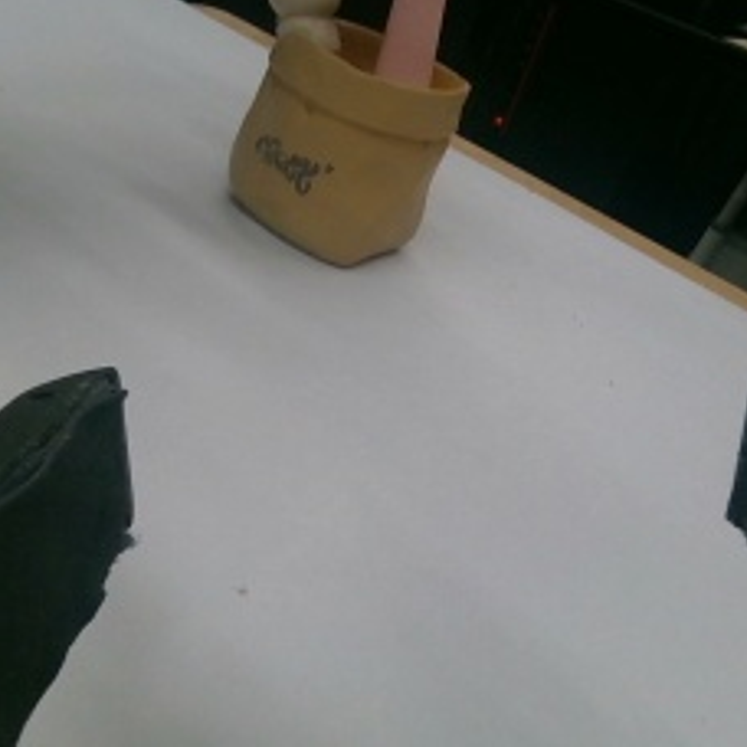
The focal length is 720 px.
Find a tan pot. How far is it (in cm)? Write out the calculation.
Location: (342, 142)
Endpoints: (253, 106), (431, 180)
Apparent size = sqrt((431 - 253)^2 + (180 - 106)^2) = 193 px
Physical size: about 7.6 cm
Distance from the camera = focal length * physical size / apparent size = 720 * 7.6 / 193 = 28.4 cm
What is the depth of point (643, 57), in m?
1.597
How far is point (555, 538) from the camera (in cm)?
20.2
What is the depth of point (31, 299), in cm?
21.6
